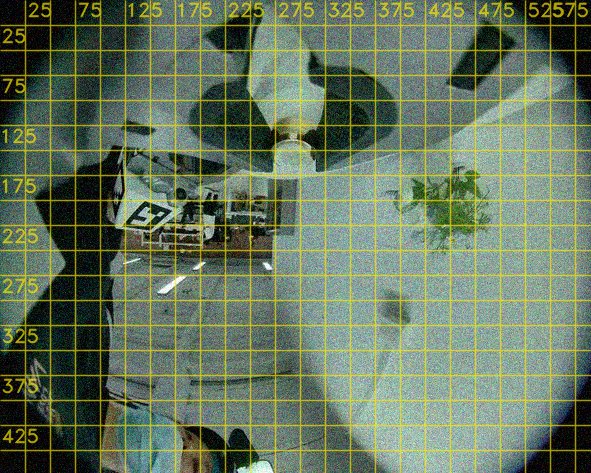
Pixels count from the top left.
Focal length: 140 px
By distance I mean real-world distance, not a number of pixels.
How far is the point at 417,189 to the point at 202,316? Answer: 3.72 metres.
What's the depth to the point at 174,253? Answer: 4.74 metres.
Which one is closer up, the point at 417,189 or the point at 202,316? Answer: The point at 417,189.
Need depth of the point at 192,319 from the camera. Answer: 2.07 metres.
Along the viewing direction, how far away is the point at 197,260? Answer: 5.00 metres.
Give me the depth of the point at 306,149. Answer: 0.10 metres.
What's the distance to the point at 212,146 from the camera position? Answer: 0.06 metres.
